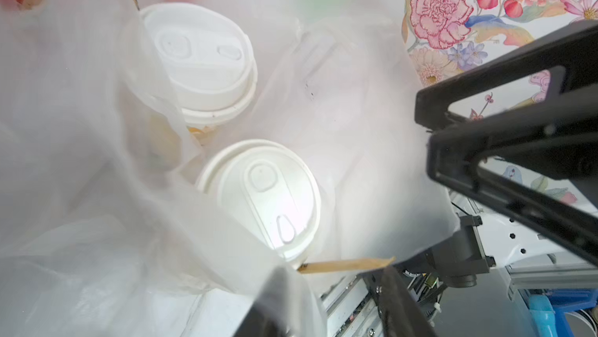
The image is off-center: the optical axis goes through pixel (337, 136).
Find x, y, z, in centimeters, such that the white lid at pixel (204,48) is at the fingertip point plus (x, y, z) along the camera axes x right, y up, z backward.
(-8.3, 10.1, -7.2)
Give the round plastic cup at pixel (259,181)'s location relative to the fingertip point as (x, y, z) in centimeters; axes follow the camera with x right, y up, z backward.
(-4.4, 2.5, -5.8)
